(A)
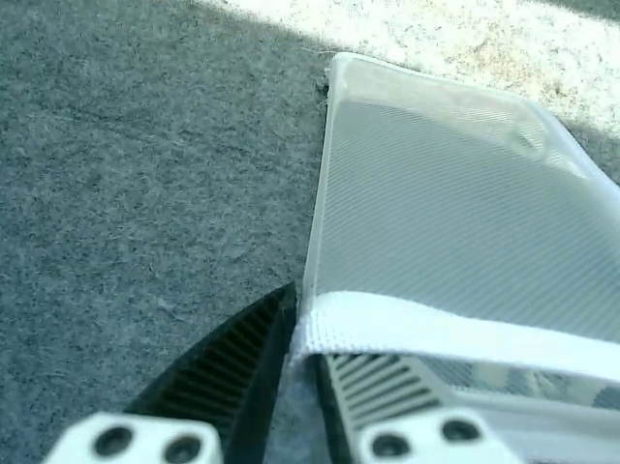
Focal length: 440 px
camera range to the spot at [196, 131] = 26.7 cm.
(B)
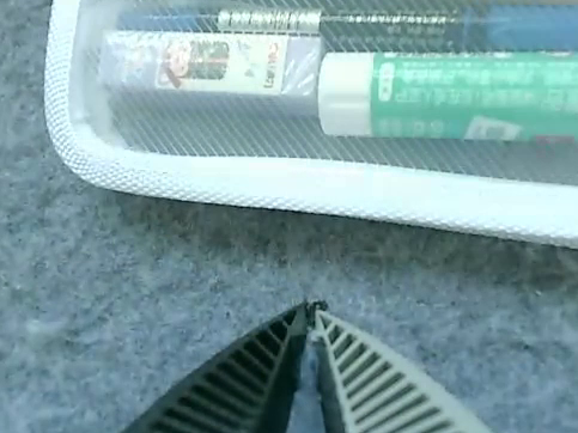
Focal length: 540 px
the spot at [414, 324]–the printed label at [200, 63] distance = 9.3 cm.
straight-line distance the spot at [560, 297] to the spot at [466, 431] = 5.7 cm.
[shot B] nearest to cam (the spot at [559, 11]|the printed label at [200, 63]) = The spot at [559, 11].
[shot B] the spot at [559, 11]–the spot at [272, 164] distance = 8.0 cm.
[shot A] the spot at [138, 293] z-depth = 25.9 cm.
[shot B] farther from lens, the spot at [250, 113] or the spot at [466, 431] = The spot at [250, 113].
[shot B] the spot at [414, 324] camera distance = 13.4 cm.
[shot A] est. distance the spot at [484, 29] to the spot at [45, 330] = 32.5 cm.
